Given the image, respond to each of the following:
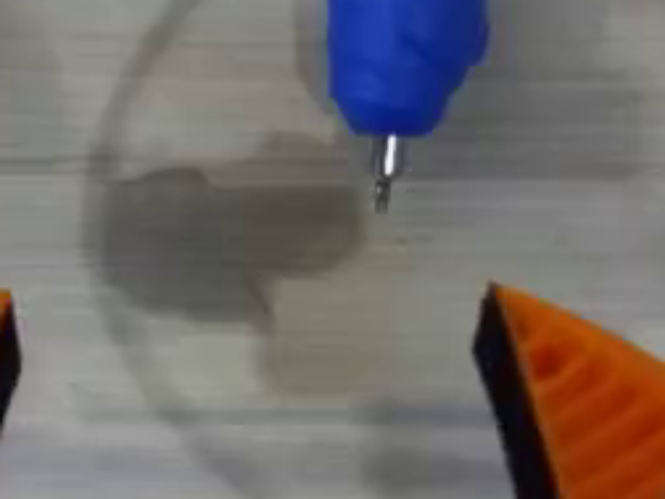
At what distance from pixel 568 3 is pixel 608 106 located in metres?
0.036

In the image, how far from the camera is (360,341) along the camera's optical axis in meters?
0.339

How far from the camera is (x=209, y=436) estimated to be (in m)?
0.345

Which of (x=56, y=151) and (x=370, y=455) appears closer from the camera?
(x=56, y=151)

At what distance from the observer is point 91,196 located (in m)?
0.324

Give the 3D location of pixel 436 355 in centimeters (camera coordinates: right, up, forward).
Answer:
(3.6, -3.7, 34.1)

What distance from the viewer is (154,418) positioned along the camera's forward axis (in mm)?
343

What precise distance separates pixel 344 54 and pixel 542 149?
84mm

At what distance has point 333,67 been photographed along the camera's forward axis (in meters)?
0.282

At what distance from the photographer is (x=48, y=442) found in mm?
344

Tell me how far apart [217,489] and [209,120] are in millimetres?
135

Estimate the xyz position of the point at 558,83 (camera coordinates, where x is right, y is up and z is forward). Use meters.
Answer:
(0.072, 0.053, 0.322)

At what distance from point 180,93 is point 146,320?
0.263 ft

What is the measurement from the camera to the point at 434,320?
0.338 m

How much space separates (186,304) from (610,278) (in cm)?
14.5

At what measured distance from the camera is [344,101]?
11.14 inches

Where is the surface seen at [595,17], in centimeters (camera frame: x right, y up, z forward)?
(8.2, 7.3, 31.8)

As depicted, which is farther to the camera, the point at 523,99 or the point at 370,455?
the point at 370,455

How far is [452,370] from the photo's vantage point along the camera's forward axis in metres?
0.342

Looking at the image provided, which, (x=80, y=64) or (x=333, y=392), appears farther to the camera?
(x=333, y=392)

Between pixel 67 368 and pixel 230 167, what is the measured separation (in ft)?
0.308
